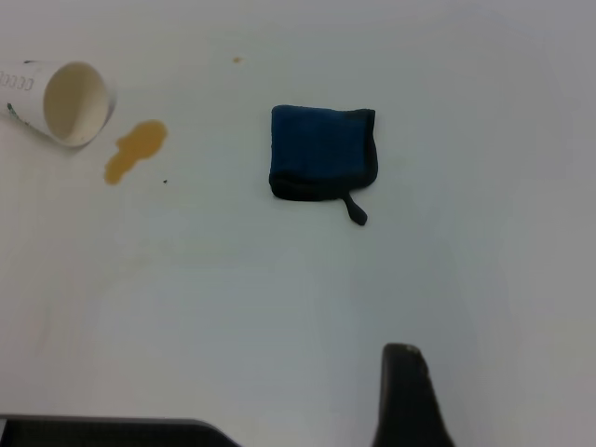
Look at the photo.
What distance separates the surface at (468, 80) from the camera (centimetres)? 65.2
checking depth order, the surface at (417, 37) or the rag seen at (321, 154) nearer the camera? rag seen at (321, 154)
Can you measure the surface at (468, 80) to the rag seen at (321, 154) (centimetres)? 20.6
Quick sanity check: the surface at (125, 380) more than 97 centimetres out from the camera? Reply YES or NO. NO
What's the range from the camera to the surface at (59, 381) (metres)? 0.487
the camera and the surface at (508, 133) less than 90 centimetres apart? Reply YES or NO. YES
